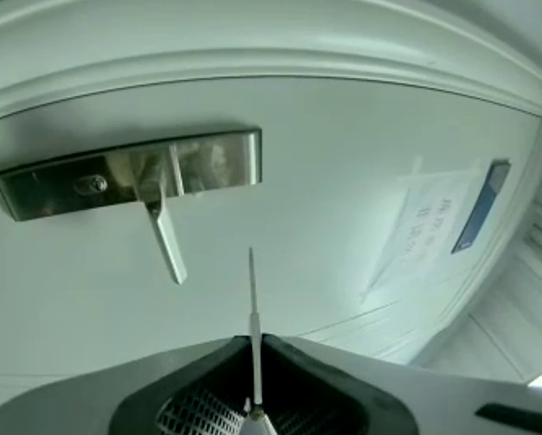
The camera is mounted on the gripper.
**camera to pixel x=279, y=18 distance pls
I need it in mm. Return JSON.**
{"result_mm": 204}

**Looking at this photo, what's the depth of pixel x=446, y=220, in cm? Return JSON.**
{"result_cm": 54.4}

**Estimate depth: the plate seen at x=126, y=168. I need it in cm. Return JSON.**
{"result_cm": 24.1}

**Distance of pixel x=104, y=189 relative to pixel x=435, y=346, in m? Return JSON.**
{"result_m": 1.876}

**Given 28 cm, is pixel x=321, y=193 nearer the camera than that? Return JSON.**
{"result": false}

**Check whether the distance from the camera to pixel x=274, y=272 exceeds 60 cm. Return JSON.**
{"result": false}

